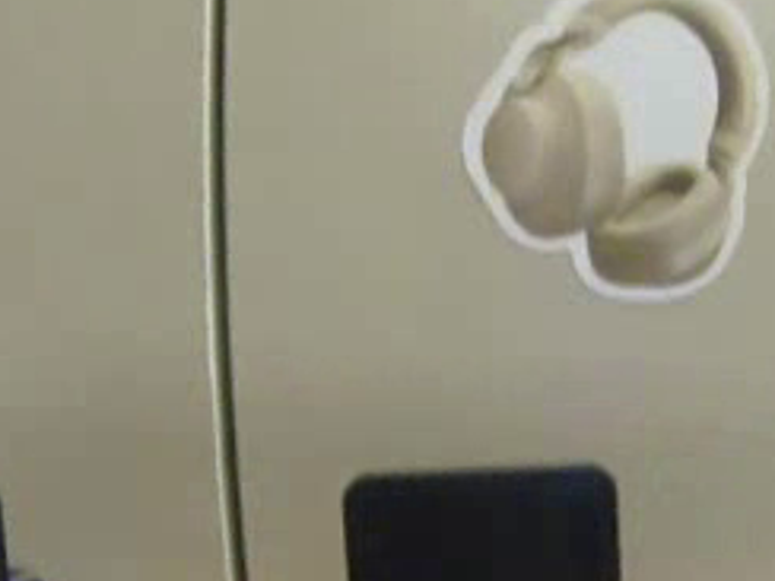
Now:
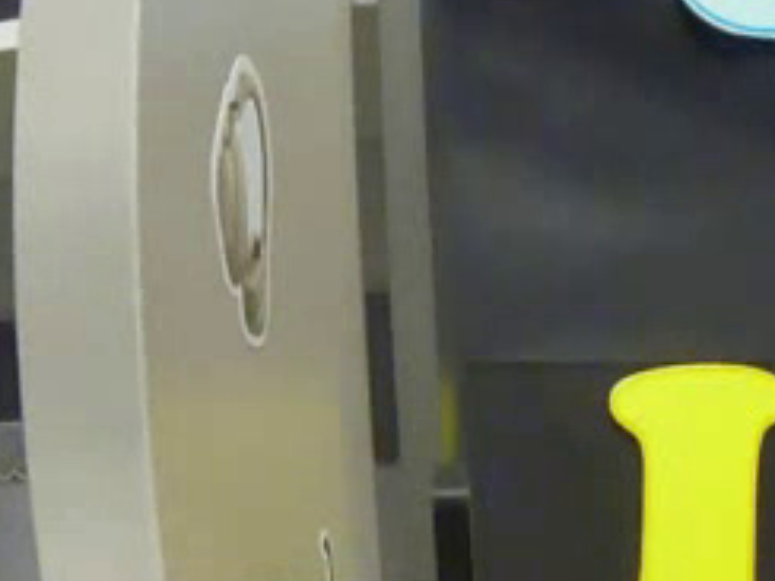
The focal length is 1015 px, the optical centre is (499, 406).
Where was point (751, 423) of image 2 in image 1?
out of view
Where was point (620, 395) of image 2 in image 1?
out of view
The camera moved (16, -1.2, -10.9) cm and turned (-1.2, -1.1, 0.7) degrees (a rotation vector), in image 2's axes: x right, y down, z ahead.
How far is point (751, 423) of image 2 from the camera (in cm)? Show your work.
Same point in image 1: out of view, so can't triangulate
Depth by eye ≈ 83.8 cm
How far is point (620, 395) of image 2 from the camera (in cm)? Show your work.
Same point in image 1: out of view, so can't triangulate
Depth by eye ≈ 81.7 cm
